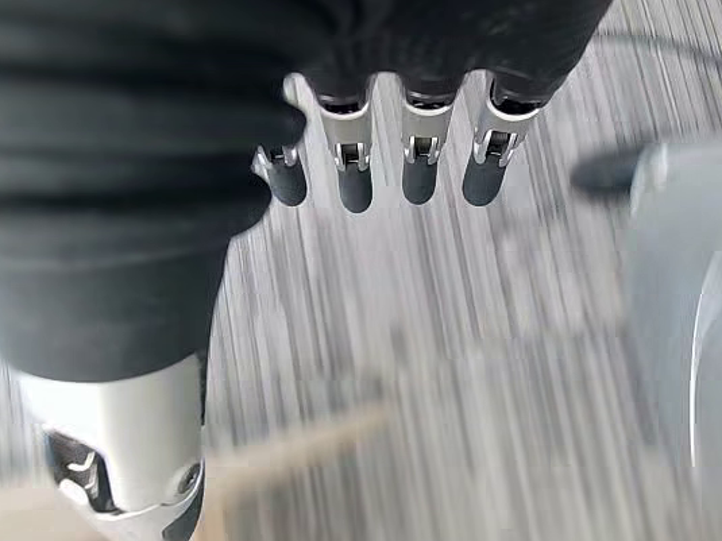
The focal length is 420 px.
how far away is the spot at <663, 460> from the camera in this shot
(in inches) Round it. 21 in
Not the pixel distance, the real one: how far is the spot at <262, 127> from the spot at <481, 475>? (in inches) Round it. 26 in
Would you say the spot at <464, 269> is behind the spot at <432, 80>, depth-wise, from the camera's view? yep
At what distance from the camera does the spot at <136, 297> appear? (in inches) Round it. 2 in
